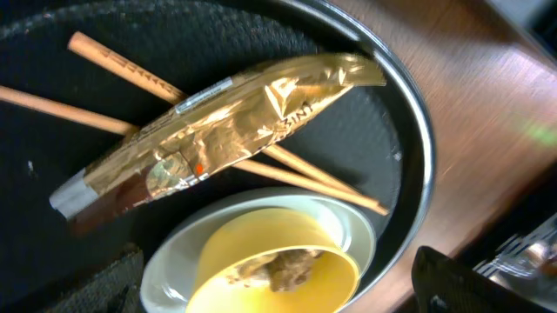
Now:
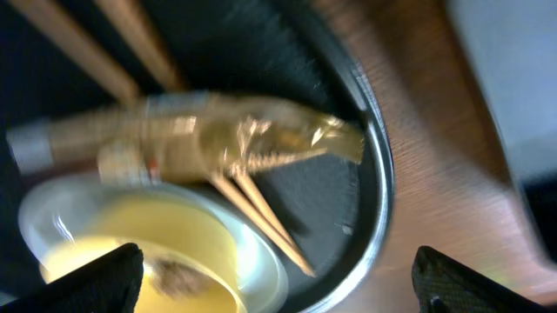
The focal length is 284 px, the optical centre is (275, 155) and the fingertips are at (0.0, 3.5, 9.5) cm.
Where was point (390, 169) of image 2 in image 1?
[411, 81]
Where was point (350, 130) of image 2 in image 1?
[364, 60]
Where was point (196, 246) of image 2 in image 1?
[295, 235]
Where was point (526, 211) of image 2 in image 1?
[542, 46]
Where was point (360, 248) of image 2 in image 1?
[416, 164]
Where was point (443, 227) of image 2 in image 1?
[472, 109]
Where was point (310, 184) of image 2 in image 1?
[350, 134]
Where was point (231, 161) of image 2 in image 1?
[271, 134]
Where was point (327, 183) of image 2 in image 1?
[363, 125]
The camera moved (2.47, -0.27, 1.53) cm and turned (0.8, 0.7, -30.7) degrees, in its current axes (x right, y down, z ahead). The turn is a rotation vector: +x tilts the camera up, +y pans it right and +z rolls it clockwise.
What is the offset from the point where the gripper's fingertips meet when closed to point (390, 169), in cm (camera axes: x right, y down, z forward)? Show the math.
Same point in image 1: (411, 81)
Lens distortion: small
With the camera's turn undone = (411, 81) rotated by (-0.8, -0.7, 30.7) degrees = (424, 164)
Disparity in x = 424 - 390 = 34 px
Pixels from centre = 424 - 275 = 149 px
Depth = (focal length · move right - pixels from centre · move ahead) / disparity = (284 · 2.47 - 149 · 1.53) / 34 = (701.48 - 227.97) / 34 = 473.51 / 34 = 13.9 cm
Right of the camera = (x - centre x) · depth / focal length = (390 - 275) · 13.9 / 284 = 5.6 cm
Down from the camera = (y - centre y) · depth / focal length = (169 - 155) · 13.9 / 284 = 0.7 cm
Offset = (right, down, depth) - fingertips = (5.6, 0.7, 13.9) - (0.0, 3.5, 9.5) = (5.6, -2.8, 4.4) cm
Is that point where the fingertips would close? no
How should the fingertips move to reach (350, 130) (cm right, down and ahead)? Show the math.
Same point in image 1: (364, 60)
Lens distortion: small
With the camera's turn undone = (364, 60) rotated by (-0.8, -0.7, 30.7) degrees = (395, 122)
Disparity in x = 395 - 350 = 45 px
Pixels from centre = 395 - 275 = 120 px
Depth = (focal length · move right - pixels from centre · move ahead) / disparity = (284 · 2.47 - 120 · 1.53) / 45 = (701.48 - 183.6) / 45 = 517.88 / 45 = 11.5 cm
Right of the camera = (x - centre x) · depth / focal length = (350 - 275) · 11.5 / 284 = 3.0 cm
Down from the camera = (y - centre y) · depth / focal length = (130 - 155) · 11.5 / 284 = -1.0 cm
Offset = (right, down, depth) - fingertips = (3.0, -1.0, 11.5) - (0.0, 3.5, 9.5) = (3.0, -4.5, 2.0) cm
Is that point where the fingertips would close? no
